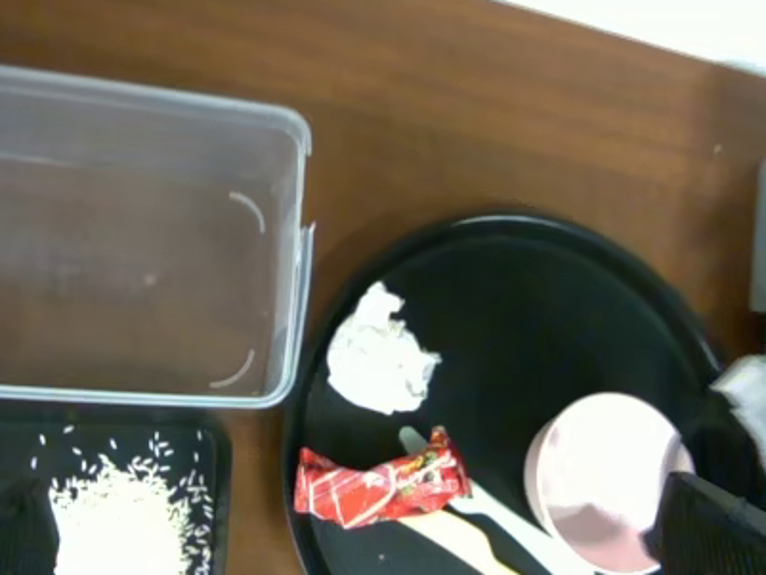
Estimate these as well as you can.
Is the small bowl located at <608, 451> at a distance of less than 1 meter from the tips of the gripper fingers? Yes.
Would the round black tray located at <553, 319> remain out ahead of the end effector after it moves 0.7 meters forward? No.
To center the gripper on the round black tray located at <553, 319>, go left or right? Answer in a sentence. For the round black tray located at <553, 319>, it's right.
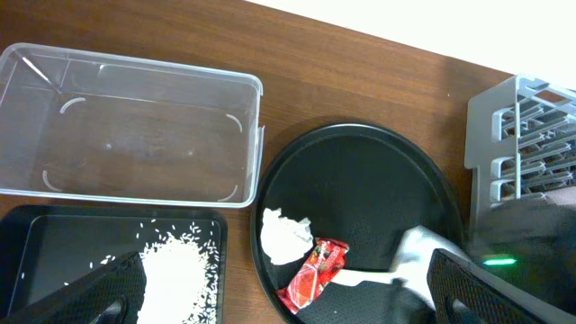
Is the round black tray located at <351, 178> at a distance of less than 0.21 meters from the tips of the gripper fingers? No.
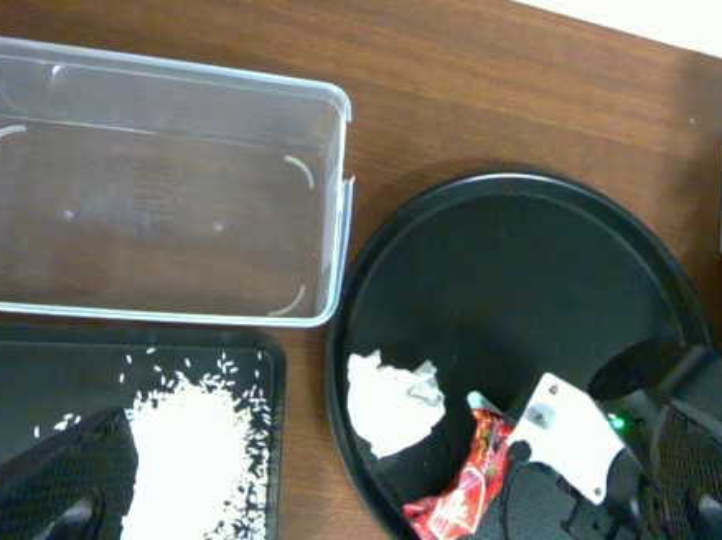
Is the round black tray located at <513, 279> at a distance of less than 0.2 meters from the tips of the gripper fingers? No.
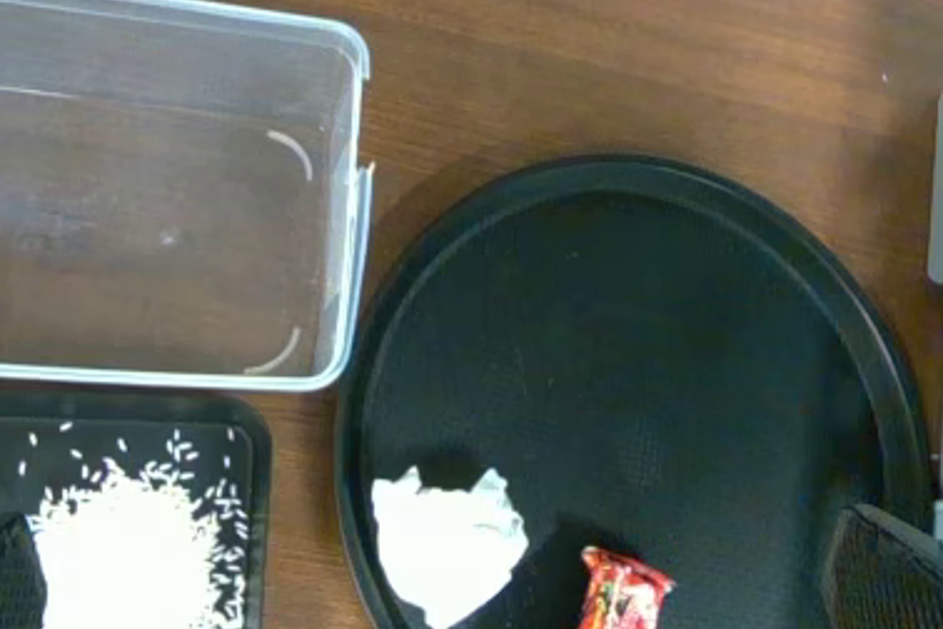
Is the round black tray located at <624, 348> at a distance of less than 0.18 meters from the tips of the gripper fingers? No.
